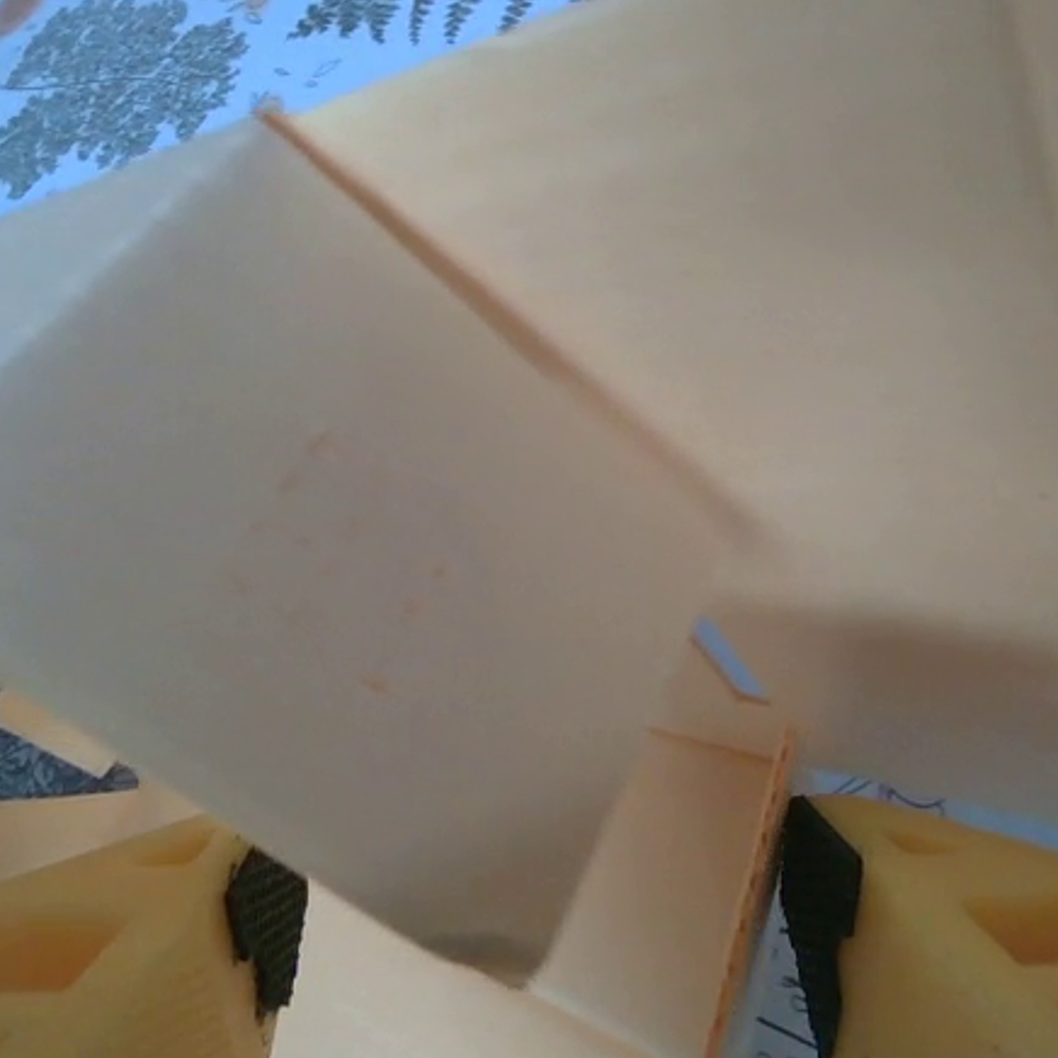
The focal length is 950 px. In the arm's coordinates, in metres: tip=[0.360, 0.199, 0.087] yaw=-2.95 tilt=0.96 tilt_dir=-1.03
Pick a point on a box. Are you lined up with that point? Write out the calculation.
Box: at (481, 510)
Spot straight below the gripper: (545, 843)
Offset right in the image ≈ 0.013 m, ignoring height (the point only appears left of the landing spot because of the viewpoint)
Offset up in the image ≈ 0.019 m
Image right, in the arm's axes = (cos(yaw), sin(yaw)) = (cos(-2.95), sin(-2.95)) = (-0.982, -0.190)
Image up, in the arm's axes = (-sin(yaw), cos(yaw)) = (0.190, -0.982)
Move = offset right * image right + offset up * image up = 0.013 * (-0.982, -0.190) + 0.019 * (0.190, -0.982) = (-0.009, -0.021) m
Goal = tip + move = (0.360, 0.199) + (-0.009, -0.021) = (0.351, 0.178) m
Length of the move = sqrt((-0.009)^2 + (-0.021)^2) = 0.023 m
Lined up (within 0.02 m)? 0.023 >= 0.02, so no
